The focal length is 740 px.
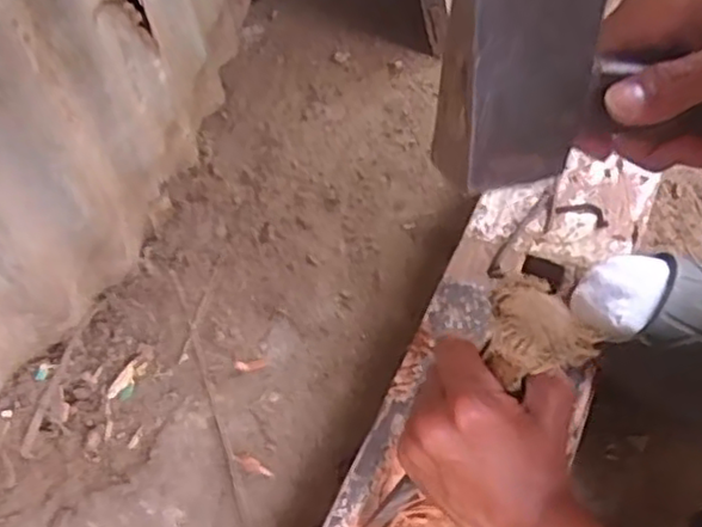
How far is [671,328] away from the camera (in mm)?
517

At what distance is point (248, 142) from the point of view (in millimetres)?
799

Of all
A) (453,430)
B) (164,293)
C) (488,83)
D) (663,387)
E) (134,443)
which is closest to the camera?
(488,83)

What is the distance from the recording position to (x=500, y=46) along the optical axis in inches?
10.76

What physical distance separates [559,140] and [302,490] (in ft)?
1.158

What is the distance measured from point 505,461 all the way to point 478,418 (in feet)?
0.099

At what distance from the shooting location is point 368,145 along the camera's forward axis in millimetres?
774

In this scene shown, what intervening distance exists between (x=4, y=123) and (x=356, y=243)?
0.988 ft

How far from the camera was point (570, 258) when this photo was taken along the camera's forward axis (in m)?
0.598

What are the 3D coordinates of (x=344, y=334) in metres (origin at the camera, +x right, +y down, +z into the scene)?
(-0.005, 0.060, 0.632)

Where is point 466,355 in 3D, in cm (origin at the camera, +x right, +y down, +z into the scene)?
(6.2, 5.0, 39.6)

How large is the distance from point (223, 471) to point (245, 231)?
25.2cm

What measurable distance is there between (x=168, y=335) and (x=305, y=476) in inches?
7.38

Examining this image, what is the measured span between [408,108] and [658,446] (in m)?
0.423

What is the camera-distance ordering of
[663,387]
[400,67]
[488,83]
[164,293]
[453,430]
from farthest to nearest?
[400,67]
[164,293]
[663,387]
[453,430]
[488,83]

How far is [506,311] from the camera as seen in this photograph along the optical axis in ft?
1.241

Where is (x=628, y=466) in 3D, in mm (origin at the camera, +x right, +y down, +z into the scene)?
(212, 155, 552)

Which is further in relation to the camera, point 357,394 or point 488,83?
point 357,394

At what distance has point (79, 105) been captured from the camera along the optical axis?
60.1cm

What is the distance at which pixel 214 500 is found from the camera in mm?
553

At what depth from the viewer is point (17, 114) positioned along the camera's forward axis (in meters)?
0.548

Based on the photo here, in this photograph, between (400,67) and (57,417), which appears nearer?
(57,417)

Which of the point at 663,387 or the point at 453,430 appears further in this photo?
the point at 663,387
